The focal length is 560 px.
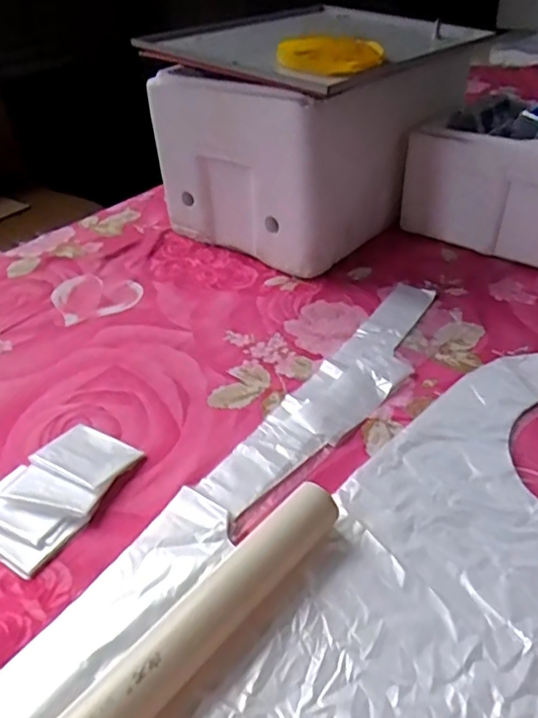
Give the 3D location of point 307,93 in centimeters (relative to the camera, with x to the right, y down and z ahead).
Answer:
(4.1, -28.6, 60.2)

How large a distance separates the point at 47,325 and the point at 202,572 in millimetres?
407

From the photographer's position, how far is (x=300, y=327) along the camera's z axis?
2.212ft

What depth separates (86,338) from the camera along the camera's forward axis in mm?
676

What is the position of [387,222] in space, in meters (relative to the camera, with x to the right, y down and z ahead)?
(0.175, -0.201, 0.825)

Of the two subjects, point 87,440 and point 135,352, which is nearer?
point 87,440

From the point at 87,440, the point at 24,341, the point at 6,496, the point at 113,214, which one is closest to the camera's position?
the point at 6,496

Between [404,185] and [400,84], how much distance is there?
0.150 meters

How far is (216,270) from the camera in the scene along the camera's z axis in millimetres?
789

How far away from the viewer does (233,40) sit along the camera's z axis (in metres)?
0.764

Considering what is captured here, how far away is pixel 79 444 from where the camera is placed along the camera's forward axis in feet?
1.712

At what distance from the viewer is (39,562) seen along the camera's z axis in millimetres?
438

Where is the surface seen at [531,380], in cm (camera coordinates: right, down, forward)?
(26.9, 2.2, 57.6)

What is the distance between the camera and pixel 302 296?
720 millimetres

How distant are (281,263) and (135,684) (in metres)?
0.544

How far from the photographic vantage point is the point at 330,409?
0.556 m

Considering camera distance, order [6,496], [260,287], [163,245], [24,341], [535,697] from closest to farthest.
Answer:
1. [535,697]
2. [6,496]
3. [24,341]
4. [260,287]
5. [163,245]

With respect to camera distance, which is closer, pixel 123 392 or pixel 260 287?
pixel 123 392

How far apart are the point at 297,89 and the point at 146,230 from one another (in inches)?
14.61

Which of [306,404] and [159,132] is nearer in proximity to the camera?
[306,404]

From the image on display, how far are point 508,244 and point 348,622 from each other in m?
0.564

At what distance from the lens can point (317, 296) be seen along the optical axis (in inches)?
28.27

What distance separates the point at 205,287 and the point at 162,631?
0.484 metres
